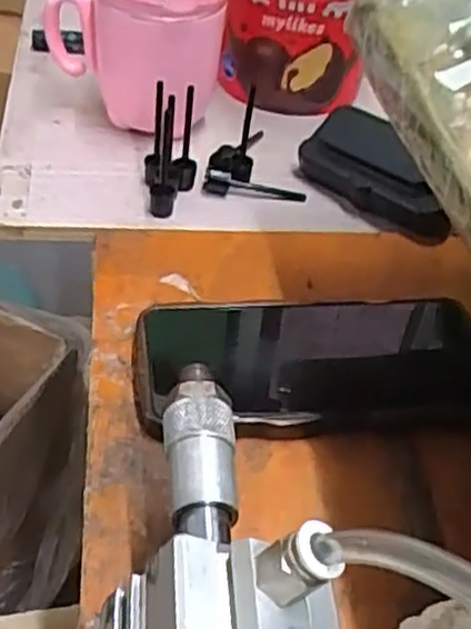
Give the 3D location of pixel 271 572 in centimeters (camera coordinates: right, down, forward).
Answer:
(0.9, 6.4, 18.2)

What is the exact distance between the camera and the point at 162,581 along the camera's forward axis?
0.613ft

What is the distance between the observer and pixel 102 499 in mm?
303

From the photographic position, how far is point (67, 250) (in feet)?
4.657

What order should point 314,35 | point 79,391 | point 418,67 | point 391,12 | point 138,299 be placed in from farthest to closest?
point 79,391 > point 314,35 > point 138,299 > point 391,12 > point 418,67

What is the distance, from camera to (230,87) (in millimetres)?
559

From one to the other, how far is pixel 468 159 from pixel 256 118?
1.081 feet

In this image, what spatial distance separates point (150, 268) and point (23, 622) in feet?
0.782

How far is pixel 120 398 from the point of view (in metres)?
0.345

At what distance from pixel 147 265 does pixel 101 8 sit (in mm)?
163

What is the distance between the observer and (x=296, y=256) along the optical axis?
17.10 inches

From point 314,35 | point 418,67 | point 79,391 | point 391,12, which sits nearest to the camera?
point 418,67

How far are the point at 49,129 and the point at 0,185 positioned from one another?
7.7cm

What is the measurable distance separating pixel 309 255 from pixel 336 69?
6.58 inches

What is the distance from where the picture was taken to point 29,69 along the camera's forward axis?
0.580 meters

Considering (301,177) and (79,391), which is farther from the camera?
(79,391)

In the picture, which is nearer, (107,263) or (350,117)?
(107,263)

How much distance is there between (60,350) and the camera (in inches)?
29.28

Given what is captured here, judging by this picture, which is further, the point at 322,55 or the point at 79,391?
the point at 79,391

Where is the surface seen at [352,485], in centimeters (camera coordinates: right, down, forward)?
(5.0, 7.4, 32.4)

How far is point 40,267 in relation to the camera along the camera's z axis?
148.0 cm

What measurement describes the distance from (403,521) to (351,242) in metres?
0.184

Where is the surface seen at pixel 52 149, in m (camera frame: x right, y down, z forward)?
(-0.118, -0.105, 0.493)
